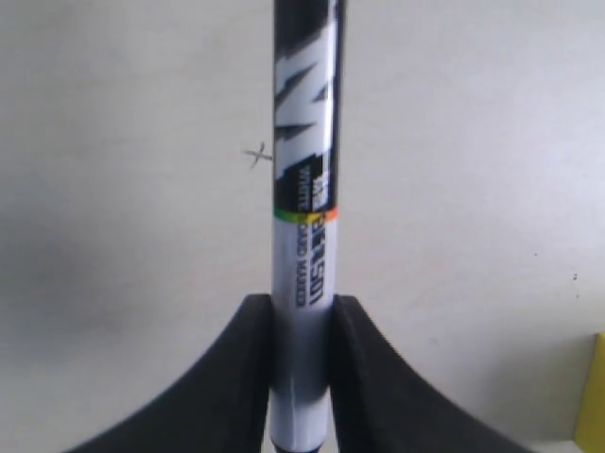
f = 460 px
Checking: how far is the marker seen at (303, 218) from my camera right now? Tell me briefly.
About 3.8 inches from the camera.
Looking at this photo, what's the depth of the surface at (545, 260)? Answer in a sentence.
I'd say 7.2 inches.
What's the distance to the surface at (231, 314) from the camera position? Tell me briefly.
About 6.1 inches from the camera.
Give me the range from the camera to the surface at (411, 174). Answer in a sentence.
I'd say 6.2 inches.
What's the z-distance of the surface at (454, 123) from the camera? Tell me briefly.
About 6.1 inches.
